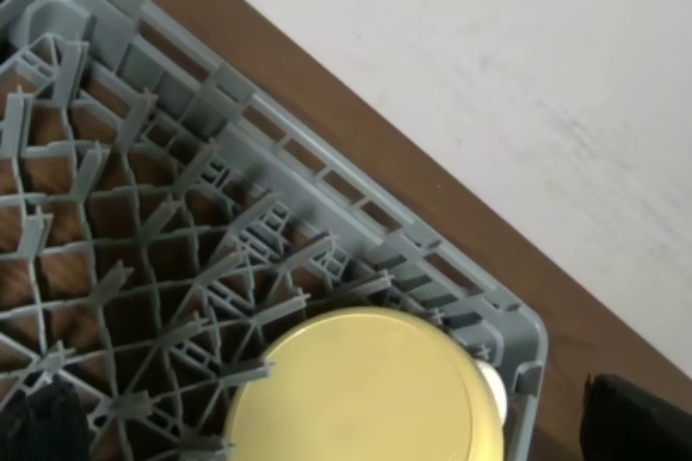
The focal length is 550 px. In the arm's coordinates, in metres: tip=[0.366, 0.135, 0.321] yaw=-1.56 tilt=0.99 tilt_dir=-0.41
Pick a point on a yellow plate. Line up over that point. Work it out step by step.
Yellow plate: pixel (366, 438)
Where the gripper would land: (55, 437)
Error right in the picture ~ 0.158 m
Error up in the picture ~ 0.001 m
Picture right, in the arm's axes = (cos(yaw), sin(yaw)) = (cos(-1.56), sin(-1.56)) = (0.011, -1.000)
Picture up, in the arm's axes = (-sin(yaw), cos(yaw)) = (1.000, 0.011)
Move = error right * picture right + error up * picture up = 0.158 * (0.011, -1.000) + 0.001 * (1.000, 0.011) = (0.003, -0.158) m
Goal = tip + move = (0.366, 0.135) + (0.003, -0.158) = (0.369, -0.023) m
Distance to move = sqrt(0.003**2 + (-0.158)**2) = 0.158 m
Lined up before the move (within 0.02 m)? 0.158 >= 0.02, so no
